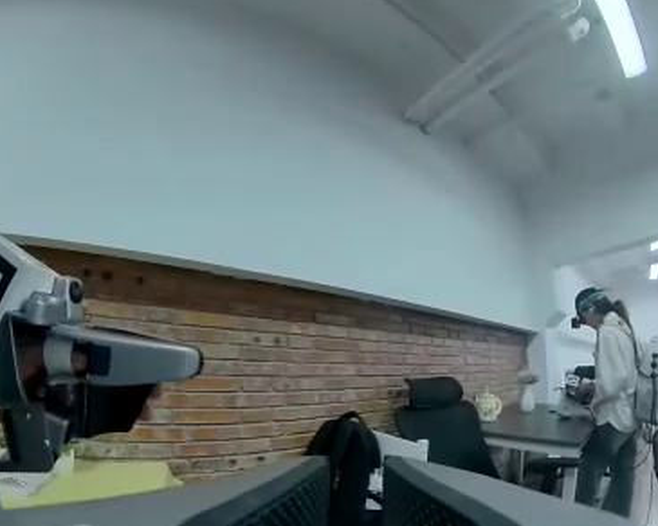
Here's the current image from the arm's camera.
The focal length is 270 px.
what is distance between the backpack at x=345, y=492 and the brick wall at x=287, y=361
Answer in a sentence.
The distance separating the backpack at x=345, y=492 and the brick wall at x=287, y=361 is roughly 540 millimetres.

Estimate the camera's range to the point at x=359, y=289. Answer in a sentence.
Looking through the camera, the point at x=359, y=289 is about 1167 millimetres away.

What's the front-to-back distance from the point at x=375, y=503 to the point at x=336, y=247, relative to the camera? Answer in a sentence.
In this image, the point at x=336, y=247 is behind the point at x=375, y=503 by roughly 539 millimetres.

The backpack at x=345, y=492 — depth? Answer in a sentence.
Measured from the camera, the backpack at x=345, y=492 is 681 millimetres away.

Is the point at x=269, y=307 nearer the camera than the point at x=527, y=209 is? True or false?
true

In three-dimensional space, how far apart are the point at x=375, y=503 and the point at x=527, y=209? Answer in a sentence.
From the point at x=375, y=503 to the point at x=527, y=209 it is 3089 millimetres.

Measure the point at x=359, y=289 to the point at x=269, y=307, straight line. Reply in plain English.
Straight-line distance, the point at x=359, y=289 to the point at x=269, y=307: 386 millimetres.

